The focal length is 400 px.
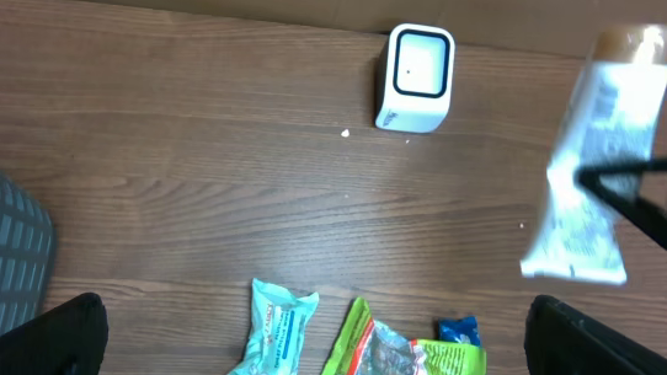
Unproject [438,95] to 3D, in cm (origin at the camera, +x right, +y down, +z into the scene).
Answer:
(13.6, -12.0, 52.3)

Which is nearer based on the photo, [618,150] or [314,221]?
[618,150]

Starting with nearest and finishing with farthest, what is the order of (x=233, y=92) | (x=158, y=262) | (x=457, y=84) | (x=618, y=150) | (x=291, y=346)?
1. (x=618, y=150)
2. (x=291, y=346)
3. (x=158, y=262)
4. (x=233, y=92)
5. (x=457, y=84)

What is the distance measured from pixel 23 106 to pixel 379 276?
1.642 ft

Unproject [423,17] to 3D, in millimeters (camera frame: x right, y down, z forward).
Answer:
(132, -248, 583)

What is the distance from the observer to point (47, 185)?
461 mm

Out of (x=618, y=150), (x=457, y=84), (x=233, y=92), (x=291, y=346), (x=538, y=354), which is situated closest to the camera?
(x=538, y=354)

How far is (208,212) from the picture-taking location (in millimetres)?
490

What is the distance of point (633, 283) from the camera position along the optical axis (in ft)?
1.890

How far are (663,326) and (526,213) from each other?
23.3 centimetres

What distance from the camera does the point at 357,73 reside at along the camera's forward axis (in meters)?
0.585

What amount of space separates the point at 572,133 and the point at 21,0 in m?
0.682

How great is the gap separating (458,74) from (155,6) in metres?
0.458

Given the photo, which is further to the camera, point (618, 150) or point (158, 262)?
point (158, 262)

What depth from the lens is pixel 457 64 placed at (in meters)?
0.622

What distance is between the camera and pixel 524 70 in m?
0.644

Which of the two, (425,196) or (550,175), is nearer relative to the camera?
(550,175)

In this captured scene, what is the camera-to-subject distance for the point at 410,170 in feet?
1.832

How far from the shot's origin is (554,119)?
2.061ft

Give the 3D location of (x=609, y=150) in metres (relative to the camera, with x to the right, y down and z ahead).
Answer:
(0.200, -0.027, 0.297)

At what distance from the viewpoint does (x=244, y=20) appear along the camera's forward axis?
1.880ft

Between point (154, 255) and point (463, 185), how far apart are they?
0.415 m

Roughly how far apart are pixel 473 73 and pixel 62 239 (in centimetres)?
60.9
